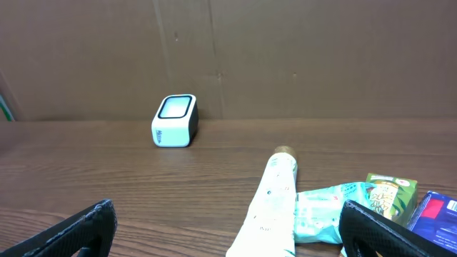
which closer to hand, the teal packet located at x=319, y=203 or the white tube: The white tube
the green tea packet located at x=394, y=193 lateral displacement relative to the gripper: 19 cm right
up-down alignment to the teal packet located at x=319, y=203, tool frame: 14 cm down
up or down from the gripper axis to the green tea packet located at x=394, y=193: Down
